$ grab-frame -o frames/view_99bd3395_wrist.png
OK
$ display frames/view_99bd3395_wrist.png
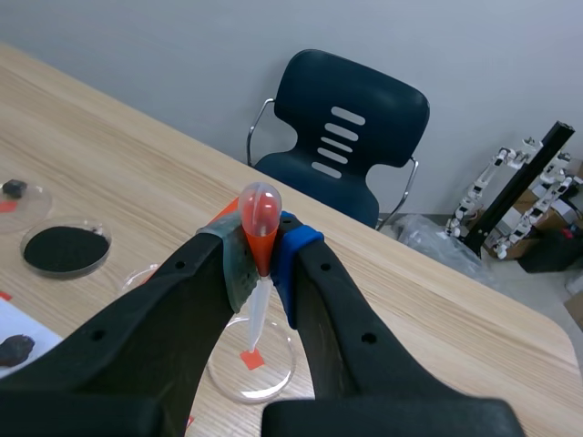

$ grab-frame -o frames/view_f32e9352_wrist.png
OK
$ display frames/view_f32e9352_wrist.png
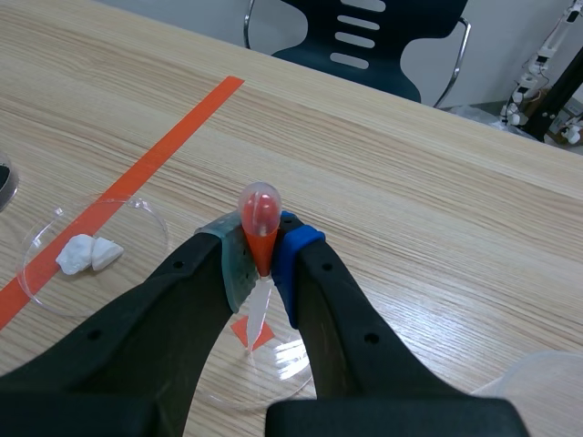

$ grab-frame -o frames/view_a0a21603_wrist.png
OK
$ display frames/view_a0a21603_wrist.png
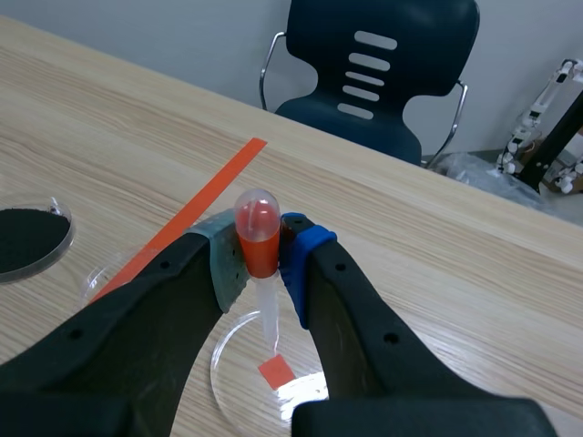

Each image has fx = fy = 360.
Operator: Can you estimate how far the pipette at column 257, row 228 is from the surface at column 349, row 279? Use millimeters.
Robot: 33
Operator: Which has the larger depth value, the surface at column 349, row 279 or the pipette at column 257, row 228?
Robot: pipette at column 257, row 228
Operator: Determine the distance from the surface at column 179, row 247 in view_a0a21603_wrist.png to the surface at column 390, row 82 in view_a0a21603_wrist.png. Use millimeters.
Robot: 981
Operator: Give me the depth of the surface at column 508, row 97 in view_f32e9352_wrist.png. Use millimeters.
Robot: 1557
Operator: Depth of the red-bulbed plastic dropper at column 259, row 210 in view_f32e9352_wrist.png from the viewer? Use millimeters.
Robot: 102
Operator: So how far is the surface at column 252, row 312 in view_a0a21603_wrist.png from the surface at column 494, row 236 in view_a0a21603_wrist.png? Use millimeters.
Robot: 271
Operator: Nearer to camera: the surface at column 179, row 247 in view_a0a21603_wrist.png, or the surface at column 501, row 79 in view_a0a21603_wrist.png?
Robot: surface at column 179, row 247 in view_a0a21603_wrist.png
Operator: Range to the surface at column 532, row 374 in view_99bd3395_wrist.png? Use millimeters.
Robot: 461
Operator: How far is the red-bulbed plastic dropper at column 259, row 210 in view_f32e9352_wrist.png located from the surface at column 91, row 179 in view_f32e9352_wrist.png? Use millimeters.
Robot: 234
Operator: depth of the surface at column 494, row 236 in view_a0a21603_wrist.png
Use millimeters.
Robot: 381
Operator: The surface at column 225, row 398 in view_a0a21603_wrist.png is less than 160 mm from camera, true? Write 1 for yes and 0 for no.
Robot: 0
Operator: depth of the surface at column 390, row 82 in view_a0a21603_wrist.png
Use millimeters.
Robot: 957
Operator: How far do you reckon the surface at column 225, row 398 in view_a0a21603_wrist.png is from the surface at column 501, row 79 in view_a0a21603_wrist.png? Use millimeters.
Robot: 1523
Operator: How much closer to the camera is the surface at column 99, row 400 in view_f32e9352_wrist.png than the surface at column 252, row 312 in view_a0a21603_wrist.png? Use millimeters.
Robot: 238
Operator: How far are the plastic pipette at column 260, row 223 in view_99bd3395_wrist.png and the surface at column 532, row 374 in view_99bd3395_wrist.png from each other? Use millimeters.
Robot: 523
